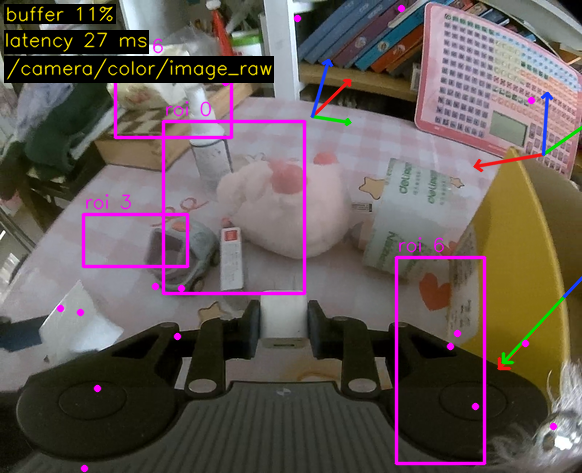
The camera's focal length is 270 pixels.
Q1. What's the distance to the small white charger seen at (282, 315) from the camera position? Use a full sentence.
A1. The distance from the camera to the small white charger seen at (282, 315) comes out to 12.6 cm.

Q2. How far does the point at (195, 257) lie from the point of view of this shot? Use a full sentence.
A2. The distance between the lens and the point at (195, 257) is 19.5 cm.

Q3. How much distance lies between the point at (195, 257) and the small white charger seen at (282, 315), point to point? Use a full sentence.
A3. The point at (195, 257) and the small white charger seen at (282, 315) are 9.8 cm apart.

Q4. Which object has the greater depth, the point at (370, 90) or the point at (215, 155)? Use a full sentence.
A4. Of the point at (370, 90) and the point at (215, 155), the more remote from the camera is the point at (370, 90).

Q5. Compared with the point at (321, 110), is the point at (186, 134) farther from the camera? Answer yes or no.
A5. no

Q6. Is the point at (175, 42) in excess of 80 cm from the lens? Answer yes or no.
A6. no

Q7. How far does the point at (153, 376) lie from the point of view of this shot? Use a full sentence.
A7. Looking through the camera, the point at (153, 376) is about 5.5 cm away.

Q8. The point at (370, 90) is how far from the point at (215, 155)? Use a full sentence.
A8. The segment joining the point at (215, 155) and the point at (370, 90) has a length of 29.8 cm.

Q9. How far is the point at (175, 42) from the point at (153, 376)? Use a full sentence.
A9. Taking depth into account, the point at (175, 42) and the point at (153, 376) are 57.9 cm apart.

